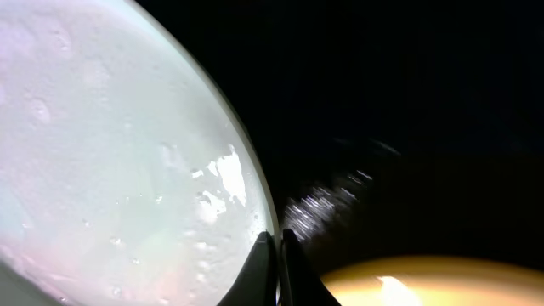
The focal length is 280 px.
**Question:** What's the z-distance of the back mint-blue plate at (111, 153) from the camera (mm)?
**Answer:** Roughly 119 millimetres

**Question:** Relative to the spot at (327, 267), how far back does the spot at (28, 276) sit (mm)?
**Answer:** Roughly 24 millimetres

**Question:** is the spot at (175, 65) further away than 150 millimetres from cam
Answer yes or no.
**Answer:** No

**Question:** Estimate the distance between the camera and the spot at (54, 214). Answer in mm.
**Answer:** Roughly 140 millimetres

